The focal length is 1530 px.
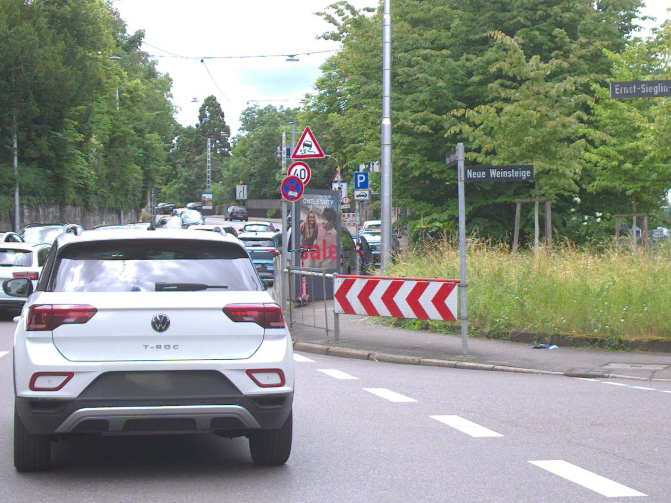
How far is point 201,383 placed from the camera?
875 centimetres

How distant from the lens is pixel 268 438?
8.91m

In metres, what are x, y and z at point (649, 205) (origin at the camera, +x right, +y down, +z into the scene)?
(8.38, -1.20, 40.77)

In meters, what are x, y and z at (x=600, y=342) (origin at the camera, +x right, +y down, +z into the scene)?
(3.66, 1.25, 21.09)

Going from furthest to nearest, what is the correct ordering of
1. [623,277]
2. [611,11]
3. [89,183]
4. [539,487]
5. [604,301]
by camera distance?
[89,183] → [611,11] → [623,277] → [604,301] → [539,487]

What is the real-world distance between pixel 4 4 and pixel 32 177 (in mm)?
7008

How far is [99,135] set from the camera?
73741mm

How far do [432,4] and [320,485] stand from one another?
30.5 metres

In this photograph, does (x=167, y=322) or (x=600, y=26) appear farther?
(x=600, y=26)

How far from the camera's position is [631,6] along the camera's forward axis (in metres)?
36.9

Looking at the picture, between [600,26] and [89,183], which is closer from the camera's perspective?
[600,26]

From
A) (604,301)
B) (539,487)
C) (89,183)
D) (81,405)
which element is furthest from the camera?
(89,183)

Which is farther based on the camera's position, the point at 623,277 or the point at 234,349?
the point at 623,277

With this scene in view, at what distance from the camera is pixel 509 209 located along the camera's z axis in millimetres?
39263

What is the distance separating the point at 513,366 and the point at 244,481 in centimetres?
1015

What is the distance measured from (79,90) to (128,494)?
5918cm

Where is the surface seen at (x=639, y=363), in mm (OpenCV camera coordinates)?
(3887, 1430, 19551)

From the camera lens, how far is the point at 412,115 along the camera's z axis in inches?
1473

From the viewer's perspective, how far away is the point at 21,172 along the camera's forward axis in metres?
60.8

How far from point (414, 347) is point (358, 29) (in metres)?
23.0

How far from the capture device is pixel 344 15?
42734mm

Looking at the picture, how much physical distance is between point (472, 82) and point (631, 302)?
17468mm

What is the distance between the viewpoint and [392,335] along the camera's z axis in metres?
22.3
